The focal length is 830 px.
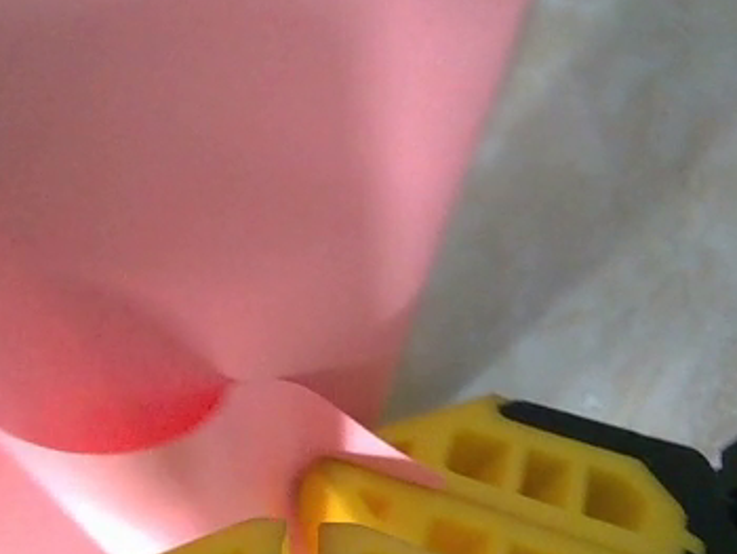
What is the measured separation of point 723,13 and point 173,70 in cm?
16.8

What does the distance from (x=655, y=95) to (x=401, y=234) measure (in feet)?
0.303

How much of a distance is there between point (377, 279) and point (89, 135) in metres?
0.067

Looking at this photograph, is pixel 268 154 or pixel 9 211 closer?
pixel 9 211

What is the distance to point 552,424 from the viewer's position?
158mm

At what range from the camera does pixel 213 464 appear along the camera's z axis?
0.134 meters

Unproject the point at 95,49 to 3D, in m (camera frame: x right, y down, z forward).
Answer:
(-0.031, -0.026, 0.093)

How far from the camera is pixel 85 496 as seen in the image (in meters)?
0.117

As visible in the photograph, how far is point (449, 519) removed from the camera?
5.50 inches

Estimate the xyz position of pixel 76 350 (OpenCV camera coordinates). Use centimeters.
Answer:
(-3.8, 1.0, 10.7)

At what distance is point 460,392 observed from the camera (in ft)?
0.626

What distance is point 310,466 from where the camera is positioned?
0.148 metres

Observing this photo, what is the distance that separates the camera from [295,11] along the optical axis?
0.113m

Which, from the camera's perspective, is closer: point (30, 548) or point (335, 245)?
point (30, 548)

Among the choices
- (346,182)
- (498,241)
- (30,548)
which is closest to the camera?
(30,548)

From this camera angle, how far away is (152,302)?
113mm

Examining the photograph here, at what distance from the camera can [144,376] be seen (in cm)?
11.7

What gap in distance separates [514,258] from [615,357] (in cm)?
8.6

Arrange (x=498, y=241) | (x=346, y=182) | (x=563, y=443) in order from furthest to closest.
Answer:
(x=498, y=241) → (x=563, y=443) → (x=346, y=182)

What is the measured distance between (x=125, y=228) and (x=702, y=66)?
6.78 inches

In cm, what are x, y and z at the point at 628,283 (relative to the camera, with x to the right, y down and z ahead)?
(7.3, 0.2, 24.0)

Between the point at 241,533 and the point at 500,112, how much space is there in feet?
0.332

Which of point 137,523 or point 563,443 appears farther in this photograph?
point 563,443
